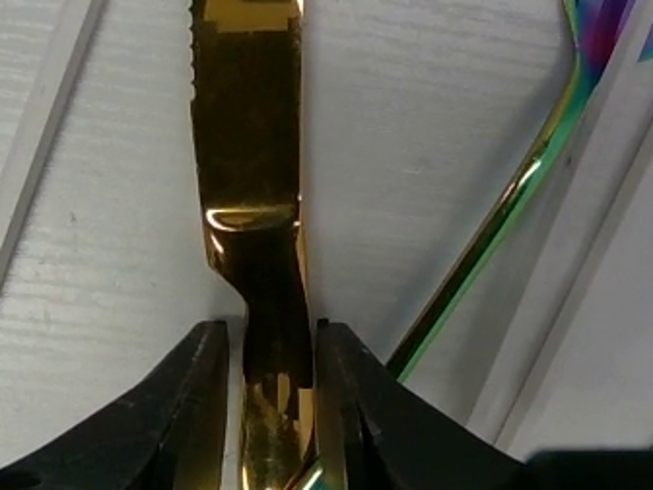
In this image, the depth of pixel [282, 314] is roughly 14 centimeters.
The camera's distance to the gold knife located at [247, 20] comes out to 12 centimeters.
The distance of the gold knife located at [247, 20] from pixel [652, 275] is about 9 centimeters.
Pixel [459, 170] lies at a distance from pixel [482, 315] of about 3 centimeters.
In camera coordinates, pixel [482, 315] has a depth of 15 centimeters.
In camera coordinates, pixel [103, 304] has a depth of 14 centimeters.
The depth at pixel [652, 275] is 15 centimeters.
